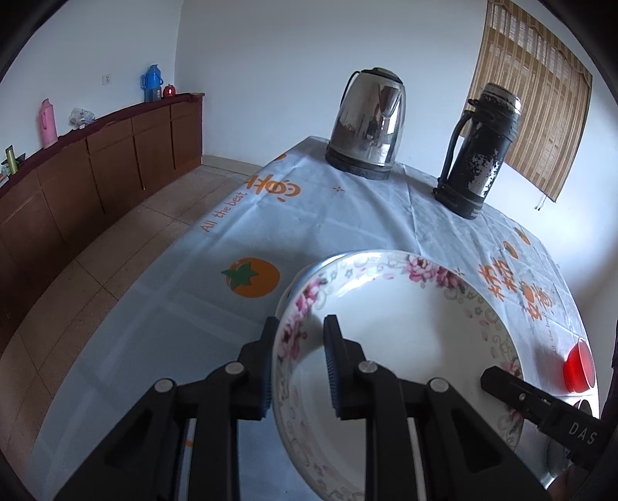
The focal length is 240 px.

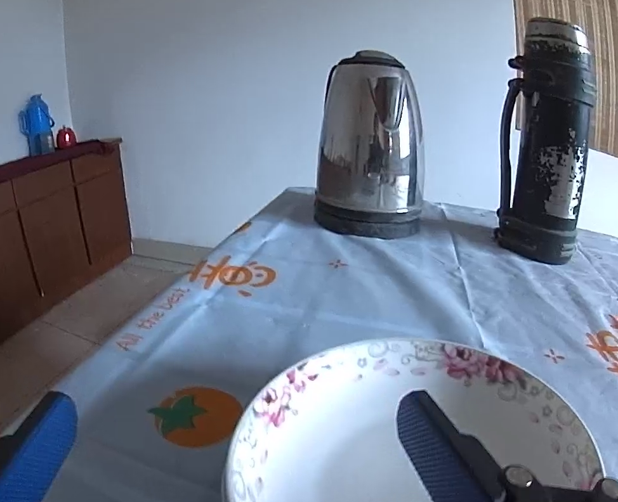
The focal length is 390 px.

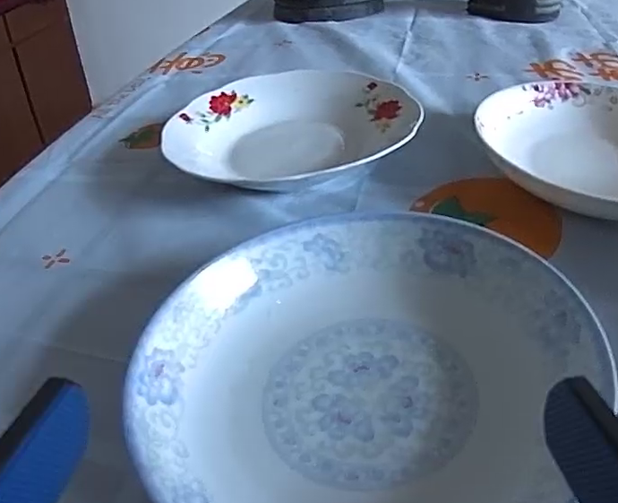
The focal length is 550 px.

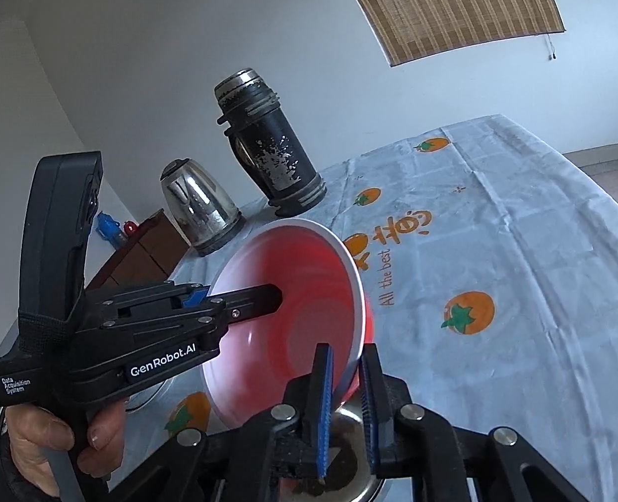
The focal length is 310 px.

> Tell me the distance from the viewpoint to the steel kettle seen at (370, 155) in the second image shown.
495 mm
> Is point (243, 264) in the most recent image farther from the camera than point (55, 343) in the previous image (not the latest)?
no
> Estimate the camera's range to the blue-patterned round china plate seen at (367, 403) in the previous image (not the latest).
208 mm
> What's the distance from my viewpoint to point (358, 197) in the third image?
331 mm
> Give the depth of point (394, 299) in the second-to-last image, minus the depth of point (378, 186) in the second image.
-258 mm
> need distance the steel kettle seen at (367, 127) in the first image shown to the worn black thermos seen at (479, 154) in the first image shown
253 mm
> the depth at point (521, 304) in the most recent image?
237 mm
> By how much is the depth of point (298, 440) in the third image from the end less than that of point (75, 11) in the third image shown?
2069 mm
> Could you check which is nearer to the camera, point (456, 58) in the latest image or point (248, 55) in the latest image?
point (456, 58) in the latest image
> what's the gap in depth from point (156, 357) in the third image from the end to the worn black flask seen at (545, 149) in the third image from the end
173 mm
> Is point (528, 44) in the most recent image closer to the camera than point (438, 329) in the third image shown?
no
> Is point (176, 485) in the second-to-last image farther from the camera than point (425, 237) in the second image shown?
no
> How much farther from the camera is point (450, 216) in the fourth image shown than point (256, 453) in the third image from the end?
245 mm
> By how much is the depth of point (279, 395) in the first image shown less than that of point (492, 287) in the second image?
314 mm
